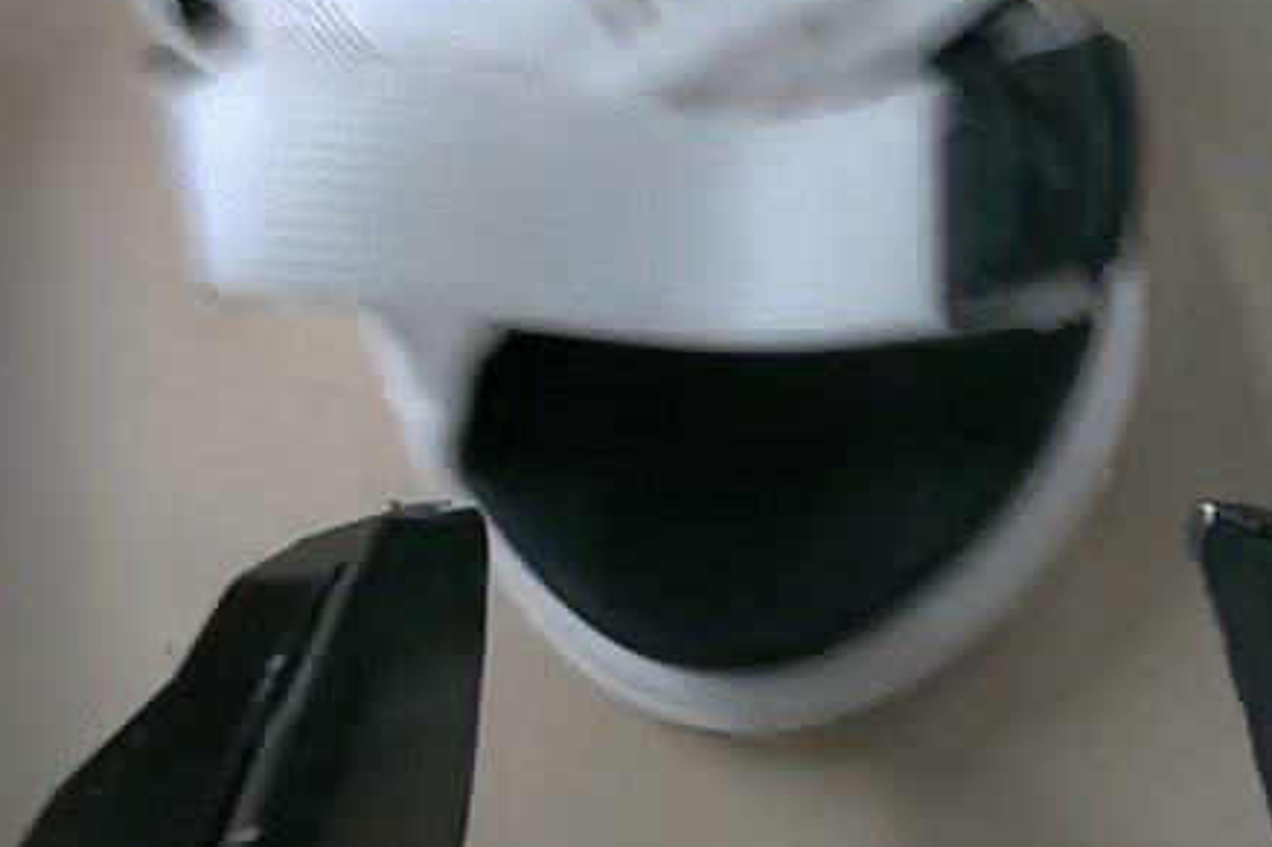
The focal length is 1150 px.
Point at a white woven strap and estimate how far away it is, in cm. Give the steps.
Location: (411, 187)
Edge pixels: (184, 190), (937, 221)
Apparent span = sqrt((937 - 184)^2 + (221 - 190)^2) = 754 px
Actual span: about 6.3 cm
Depth = focal length * actual span / apparent span = 1150 * 6.3 / 754 = 9.6 cm
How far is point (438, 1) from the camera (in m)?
0.11
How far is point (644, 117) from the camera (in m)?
0.10
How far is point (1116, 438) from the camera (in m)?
0.13
